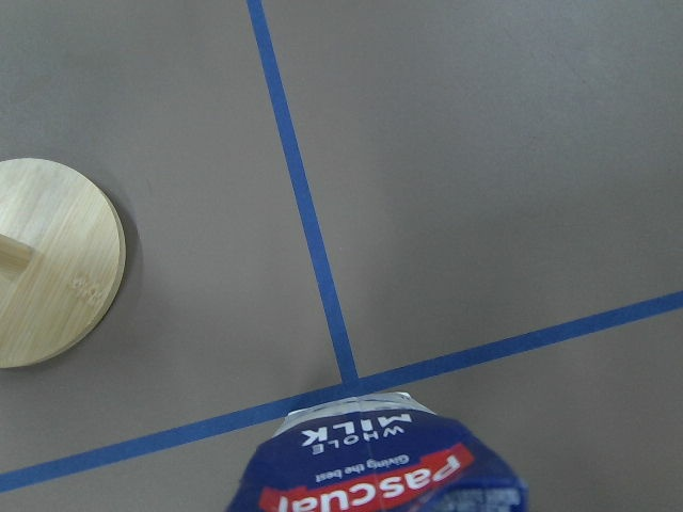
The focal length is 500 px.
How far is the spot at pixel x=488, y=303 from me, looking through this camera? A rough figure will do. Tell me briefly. 31 cm.
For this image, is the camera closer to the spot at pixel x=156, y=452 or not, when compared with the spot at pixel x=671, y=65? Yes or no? Yes.
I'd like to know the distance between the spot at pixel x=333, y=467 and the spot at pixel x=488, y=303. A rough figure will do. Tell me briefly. It's about 19 cm.
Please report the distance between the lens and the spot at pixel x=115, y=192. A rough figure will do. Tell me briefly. Close to 32 cm.
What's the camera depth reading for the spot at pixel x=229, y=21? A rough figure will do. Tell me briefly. It's 35 cm away.
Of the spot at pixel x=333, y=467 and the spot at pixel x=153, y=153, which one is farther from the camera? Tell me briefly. That's the spot at pixel x=153, y=153.
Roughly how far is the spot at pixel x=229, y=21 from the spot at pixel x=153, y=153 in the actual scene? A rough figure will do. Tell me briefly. ~11 cm
